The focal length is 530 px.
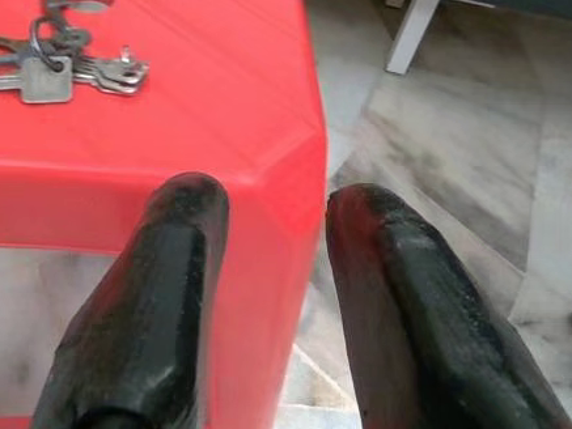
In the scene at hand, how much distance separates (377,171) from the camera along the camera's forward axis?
2.924ft

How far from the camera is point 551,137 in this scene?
1026 mm

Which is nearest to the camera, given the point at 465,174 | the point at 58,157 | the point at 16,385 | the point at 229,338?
the point at 58,157

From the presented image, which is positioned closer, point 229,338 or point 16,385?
point 229,338

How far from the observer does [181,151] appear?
227mm

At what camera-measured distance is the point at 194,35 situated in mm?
278

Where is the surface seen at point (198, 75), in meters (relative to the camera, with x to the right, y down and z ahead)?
(-0.044, -0.070, 0.260)

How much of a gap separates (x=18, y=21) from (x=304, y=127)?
0.16 m

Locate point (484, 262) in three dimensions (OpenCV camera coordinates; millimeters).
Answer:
(295, 70, 825)

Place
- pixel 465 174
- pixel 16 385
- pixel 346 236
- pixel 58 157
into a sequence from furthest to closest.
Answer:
pixel 465 174, pixel 16 385, pixel 58 157, pixel 346 236

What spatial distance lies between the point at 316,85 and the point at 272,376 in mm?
209

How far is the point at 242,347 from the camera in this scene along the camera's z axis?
0.33 m

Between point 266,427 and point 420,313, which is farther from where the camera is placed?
point 266,427

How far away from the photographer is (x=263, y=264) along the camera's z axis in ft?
0.86

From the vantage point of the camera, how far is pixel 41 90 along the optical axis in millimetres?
227

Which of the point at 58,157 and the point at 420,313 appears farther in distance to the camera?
the point at 58,157

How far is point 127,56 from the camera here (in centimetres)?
25.0

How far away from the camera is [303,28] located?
0.31 meters

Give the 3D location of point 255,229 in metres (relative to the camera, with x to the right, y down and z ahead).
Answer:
(-0.014, 0.007, 0.241)

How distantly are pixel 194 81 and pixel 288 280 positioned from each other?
0.369ft

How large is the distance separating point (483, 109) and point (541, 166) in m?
0.15
